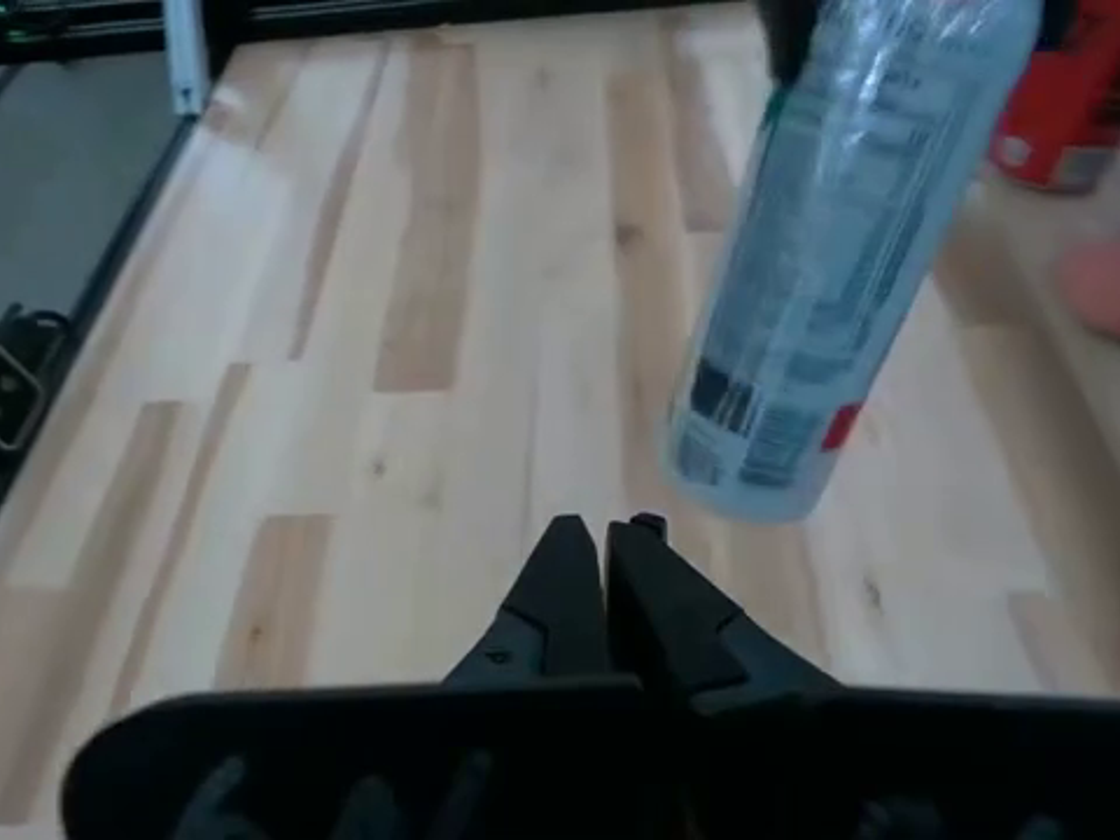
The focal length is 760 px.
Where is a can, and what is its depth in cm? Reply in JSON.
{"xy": [878, 127], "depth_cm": 18.6}
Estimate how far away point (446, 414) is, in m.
0.397
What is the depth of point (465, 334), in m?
0.431
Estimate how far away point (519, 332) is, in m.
0.428
